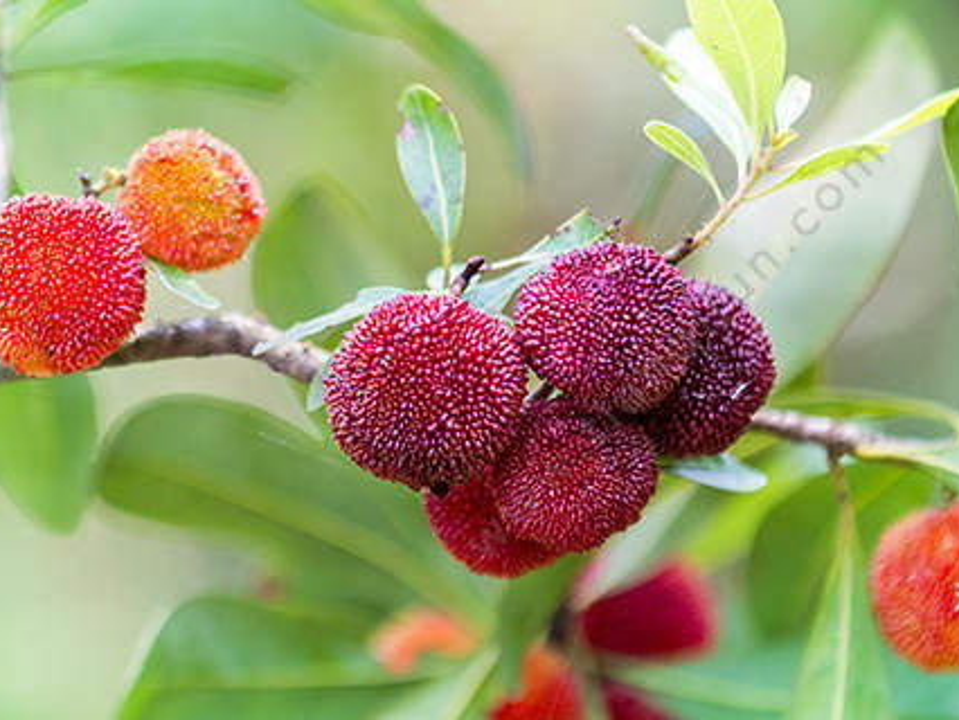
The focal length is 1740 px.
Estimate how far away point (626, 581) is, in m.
0.299
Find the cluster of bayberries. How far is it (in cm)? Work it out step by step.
Pixel: (548, 444)
Opposite edges: (345, 448), (768, 349)
Size in the image = √((768 − 345)² + (448 − 349)²) = 434 px
Real size ≈ 4.7 cm
Distance from the camera = focal length × real size / size in the image = 1740 × 4.7 / 434 = 18.8 cm
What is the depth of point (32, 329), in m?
0.194
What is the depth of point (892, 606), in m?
0.230
